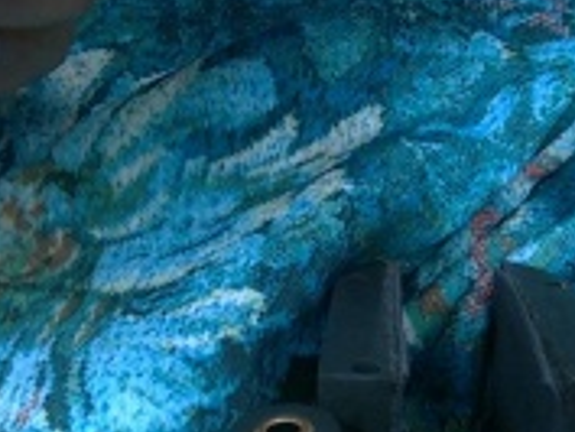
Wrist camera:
| the cloth at (186, 209) depth (from camera) (centimeters) | 9.8 |
| nearest pick (the surface at (125, 53), the surface at (199, 397)) | surface at (199, 397) |
| the surface at (268, 118) z-depth (centimeters) | 10.3 |
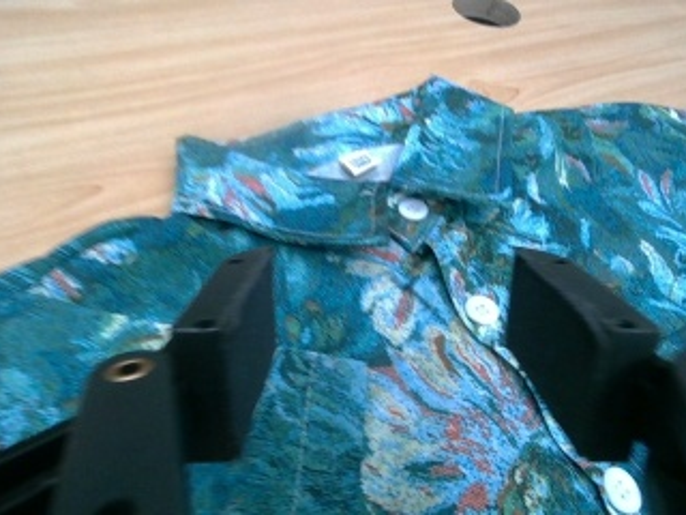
| the collar at (322, 170) depth (from camera) (centimeters) | 21.1 |
| nearest pick (the surface at (155, 39), the fabric at (556, 183)) | fabric at (556, 183) |
| the surface at (496, 404) z-depth (centimeters) | 14.9 |
